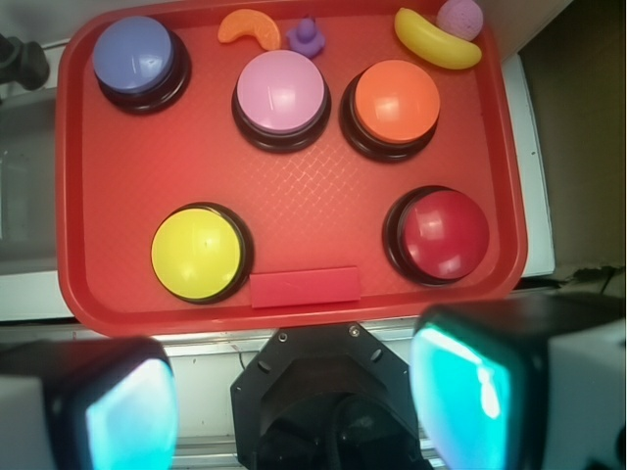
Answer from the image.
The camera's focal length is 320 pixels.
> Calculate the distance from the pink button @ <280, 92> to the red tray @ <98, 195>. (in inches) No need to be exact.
About 7 inches.
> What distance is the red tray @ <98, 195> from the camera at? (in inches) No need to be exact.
About 11 inches.
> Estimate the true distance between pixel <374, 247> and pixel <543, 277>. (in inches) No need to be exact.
About 7 inches.
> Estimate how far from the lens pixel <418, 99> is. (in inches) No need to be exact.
About 10 inches.
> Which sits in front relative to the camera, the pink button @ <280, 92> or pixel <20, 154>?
The pink button @ <280, 92>.
